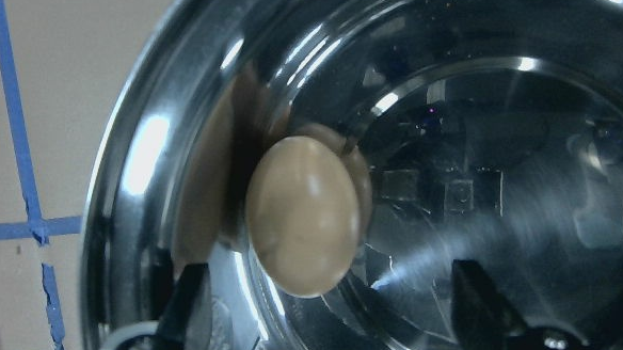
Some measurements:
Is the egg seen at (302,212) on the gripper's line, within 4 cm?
yes
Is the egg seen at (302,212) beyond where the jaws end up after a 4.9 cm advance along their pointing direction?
no
